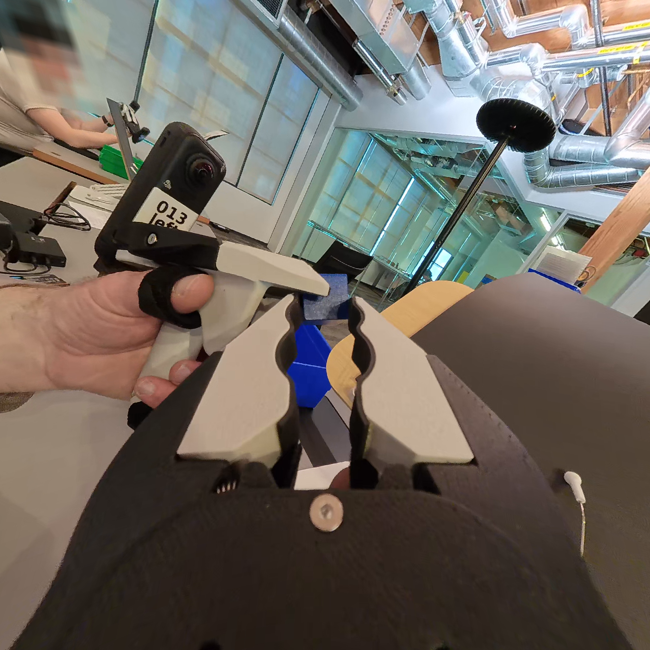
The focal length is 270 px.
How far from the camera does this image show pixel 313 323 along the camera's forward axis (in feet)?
0.485

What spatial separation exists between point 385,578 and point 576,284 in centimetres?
163.9

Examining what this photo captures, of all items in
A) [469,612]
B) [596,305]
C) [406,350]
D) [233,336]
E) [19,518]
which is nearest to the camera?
[469,612]

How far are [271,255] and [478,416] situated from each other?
108 millimetres

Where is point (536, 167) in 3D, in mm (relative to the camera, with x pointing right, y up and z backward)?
(2138, 1597, -2758)

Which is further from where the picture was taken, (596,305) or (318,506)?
(596,305)

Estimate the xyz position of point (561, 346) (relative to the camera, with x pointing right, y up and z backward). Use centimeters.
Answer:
(26.6, -2.4, -30.7)

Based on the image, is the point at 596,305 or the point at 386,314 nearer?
the point at 386,314

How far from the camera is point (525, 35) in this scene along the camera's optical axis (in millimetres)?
2460

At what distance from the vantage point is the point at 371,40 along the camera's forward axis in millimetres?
2795

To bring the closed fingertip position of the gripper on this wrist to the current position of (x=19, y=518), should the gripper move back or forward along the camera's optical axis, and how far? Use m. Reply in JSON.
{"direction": "forward", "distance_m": 0.064}

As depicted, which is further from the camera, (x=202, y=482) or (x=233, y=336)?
(x=233, y=336)

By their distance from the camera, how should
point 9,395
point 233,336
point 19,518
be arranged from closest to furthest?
point 233,336, point 19,518, point 9,395

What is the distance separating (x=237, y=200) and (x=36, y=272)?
481.6cm

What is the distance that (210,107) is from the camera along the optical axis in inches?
156.27

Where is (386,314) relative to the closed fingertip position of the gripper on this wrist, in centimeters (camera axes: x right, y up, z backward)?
(8.2, 0.0, -21.5)

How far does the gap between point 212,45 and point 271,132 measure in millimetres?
1208

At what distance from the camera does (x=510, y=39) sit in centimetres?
252.5

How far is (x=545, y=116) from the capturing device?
4.192 ft

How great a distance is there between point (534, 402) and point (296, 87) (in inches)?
224.57

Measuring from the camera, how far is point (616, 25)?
195.6cm

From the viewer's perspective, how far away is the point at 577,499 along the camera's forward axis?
0.669ft

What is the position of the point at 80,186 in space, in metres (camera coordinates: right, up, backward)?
(-1.018, 0.576, -1.133)

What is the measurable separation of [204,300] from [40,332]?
9.7 cm

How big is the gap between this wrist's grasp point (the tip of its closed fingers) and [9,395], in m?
0.359

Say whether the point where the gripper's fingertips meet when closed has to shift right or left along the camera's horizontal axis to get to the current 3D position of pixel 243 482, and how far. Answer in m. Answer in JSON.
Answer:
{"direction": "left", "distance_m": 0.018}

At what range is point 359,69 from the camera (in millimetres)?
4278
